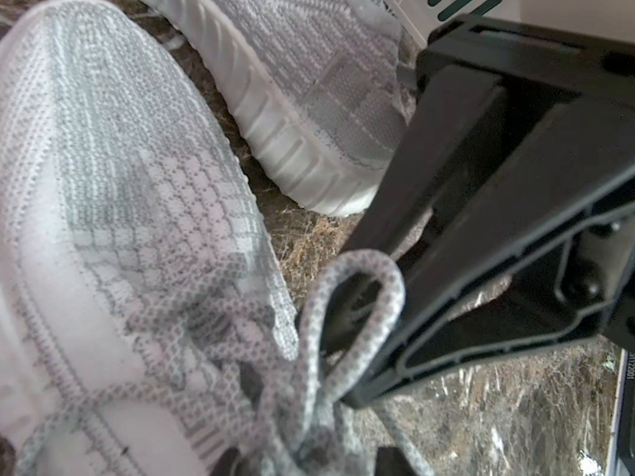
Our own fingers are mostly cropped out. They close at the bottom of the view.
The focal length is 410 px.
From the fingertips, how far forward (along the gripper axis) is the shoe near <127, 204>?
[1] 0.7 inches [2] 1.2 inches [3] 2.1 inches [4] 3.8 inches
3
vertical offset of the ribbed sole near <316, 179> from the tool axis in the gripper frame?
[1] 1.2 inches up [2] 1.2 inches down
1
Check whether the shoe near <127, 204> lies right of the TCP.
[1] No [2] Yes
1
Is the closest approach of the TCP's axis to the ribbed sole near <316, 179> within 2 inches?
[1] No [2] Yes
2
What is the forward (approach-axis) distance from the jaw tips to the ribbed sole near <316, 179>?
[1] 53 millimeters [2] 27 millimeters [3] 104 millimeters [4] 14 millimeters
3
